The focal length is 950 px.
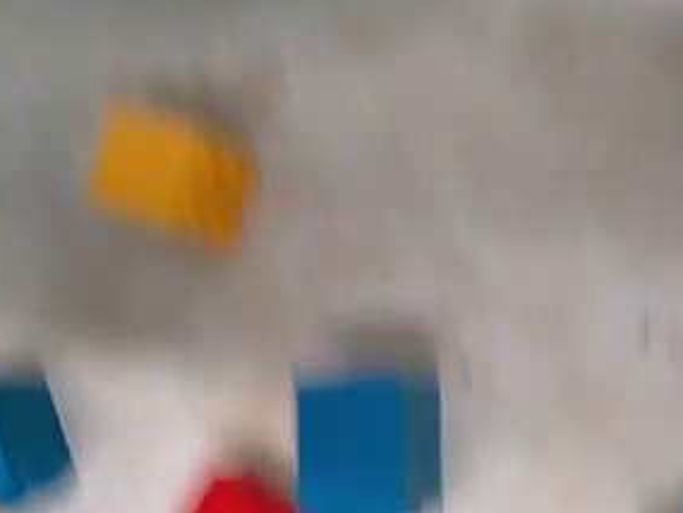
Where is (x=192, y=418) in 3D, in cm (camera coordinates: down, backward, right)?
(5.4, -31.4, -4.9)

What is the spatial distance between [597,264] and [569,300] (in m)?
0.013

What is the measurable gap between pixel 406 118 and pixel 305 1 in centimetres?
5.8

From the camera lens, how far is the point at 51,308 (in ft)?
1.147

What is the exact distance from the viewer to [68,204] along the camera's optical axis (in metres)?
0.354

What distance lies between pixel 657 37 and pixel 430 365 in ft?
0.376

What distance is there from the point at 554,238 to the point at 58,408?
187 millimetres

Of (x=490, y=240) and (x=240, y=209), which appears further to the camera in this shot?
(x=240, y=209)

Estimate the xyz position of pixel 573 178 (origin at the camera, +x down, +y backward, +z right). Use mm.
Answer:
(-22, -271, 67)

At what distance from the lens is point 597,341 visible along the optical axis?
26.0 cm

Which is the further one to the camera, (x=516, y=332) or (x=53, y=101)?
(x=53, y=101)

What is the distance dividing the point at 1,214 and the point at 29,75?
0.179 feet

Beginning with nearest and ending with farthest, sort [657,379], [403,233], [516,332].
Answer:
1. [657,379]
2. [516,332]
3. [403,233]

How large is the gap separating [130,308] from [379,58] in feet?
0.397

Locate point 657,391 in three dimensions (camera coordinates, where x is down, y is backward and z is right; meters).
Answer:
(0.037, -0.250, 0.086)

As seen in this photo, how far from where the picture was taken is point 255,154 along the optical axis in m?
0.322

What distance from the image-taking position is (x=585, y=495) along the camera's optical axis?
0.829 ft

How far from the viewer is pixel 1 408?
0.317 metres

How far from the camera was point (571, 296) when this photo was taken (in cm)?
26.5

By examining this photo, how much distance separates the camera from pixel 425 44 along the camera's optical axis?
30.1cm

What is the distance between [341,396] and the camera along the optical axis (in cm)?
25.7

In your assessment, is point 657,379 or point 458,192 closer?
point 657,379

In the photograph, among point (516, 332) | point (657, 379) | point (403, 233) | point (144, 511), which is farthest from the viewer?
point (144, 511)
